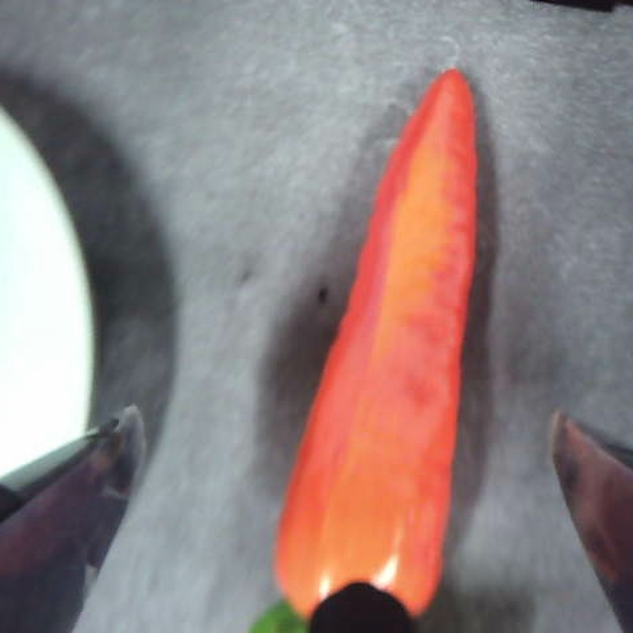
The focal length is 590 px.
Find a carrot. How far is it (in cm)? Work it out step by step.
Position in the image: (394, 371)
Opposite edges: (355, 582), (422, 99)
Size in the image = sqrt((422 - 355)**2 + (582 - 99)**2) = 488 px
Actual size ~ 12.4 cm
Distance = focal length * actual size / size in the image = 590 * 12.4 / 488 = 15.0 cm
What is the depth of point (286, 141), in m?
0.180
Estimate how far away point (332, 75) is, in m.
0.181
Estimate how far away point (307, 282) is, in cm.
17.4
